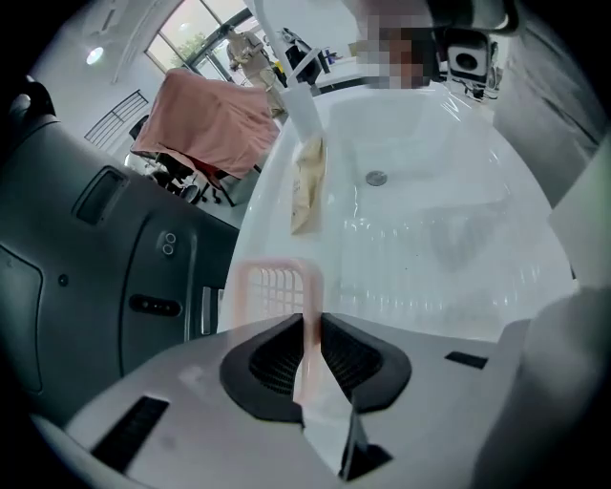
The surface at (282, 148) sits 25 centimetres from the camera.
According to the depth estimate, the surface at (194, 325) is 21 centimetres from the camera.
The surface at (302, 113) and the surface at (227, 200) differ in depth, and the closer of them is the surface at (302, 113).
